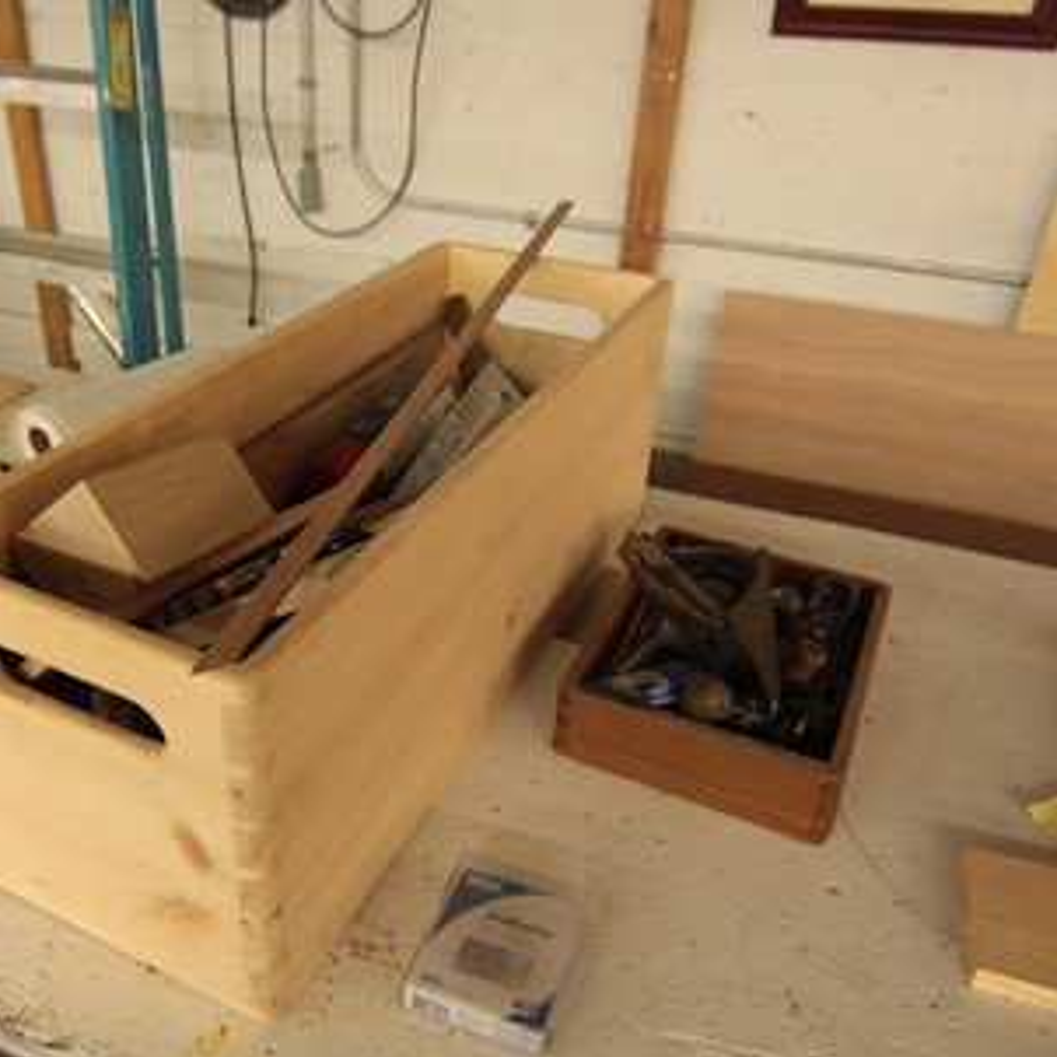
<question>For the point at 638,754 and the blue and white package, which is farther from the camera?</question>
<answer>the point at 638,754</answer>
<question>is the small wooden tray further away than 100 centimetres from cam
Reply YES or NO.</question>
<answer>NO</answer>
<question>Which is closer to the camera if you compare the point at 911,729 and the point at 96,981?</question>
<answer>the point at 96,981</answer>
